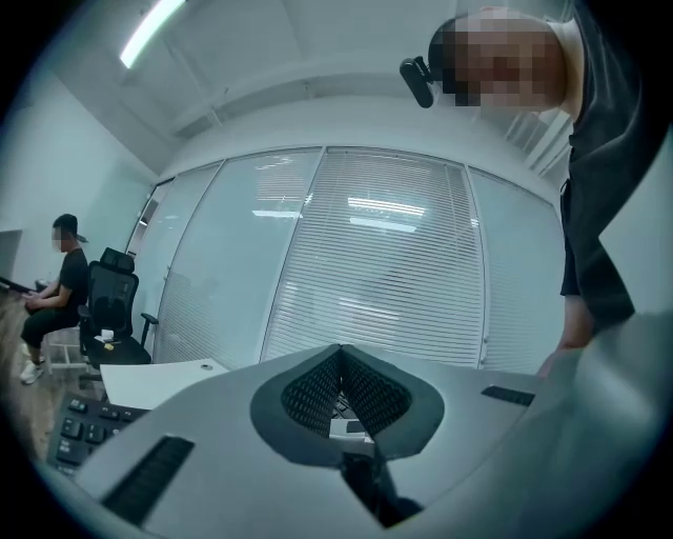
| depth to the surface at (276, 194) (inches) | 38.1 |
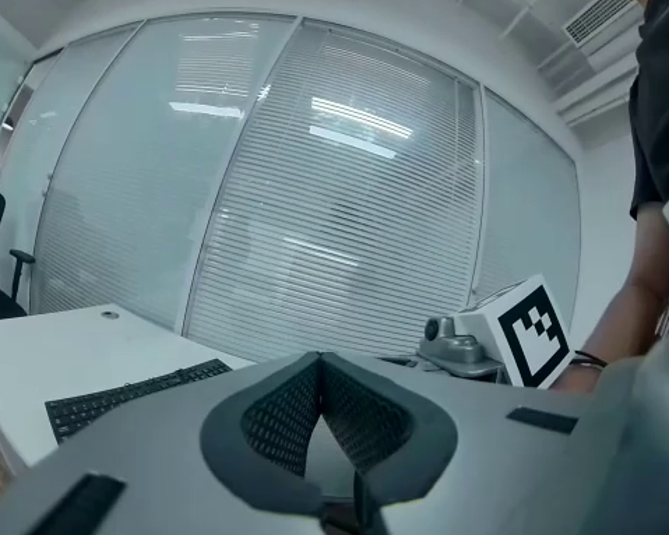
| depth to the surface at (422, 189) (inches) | 31.0 |
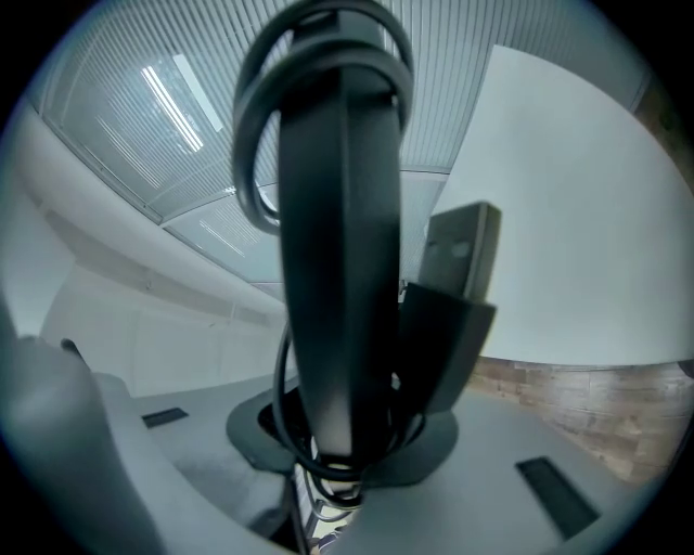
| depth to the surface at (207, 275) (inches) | 56.9 |
